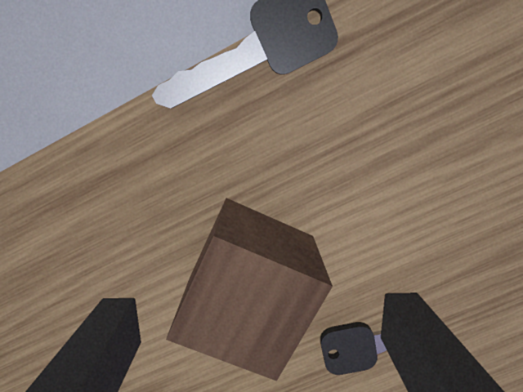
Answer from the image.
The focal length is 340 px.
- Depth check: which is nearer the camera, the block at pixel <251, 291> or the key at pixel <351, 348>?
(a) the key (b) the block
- (b)
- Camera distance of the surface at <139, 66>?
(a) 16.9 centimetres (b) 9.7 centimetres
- (b)
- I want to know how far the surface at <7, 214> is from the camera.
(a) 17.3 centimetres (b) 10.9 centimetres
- (b)
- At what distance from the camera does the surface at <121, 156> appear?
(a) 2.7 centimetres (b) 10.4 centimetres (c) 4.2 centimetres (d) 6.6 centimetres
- (b)
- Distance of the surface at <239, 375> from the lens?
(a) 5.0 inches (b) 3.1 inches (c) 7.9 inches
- (a)
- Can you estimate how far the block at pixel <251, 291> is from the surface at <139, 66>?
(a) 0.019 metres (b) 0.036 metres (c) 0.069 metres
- (c)
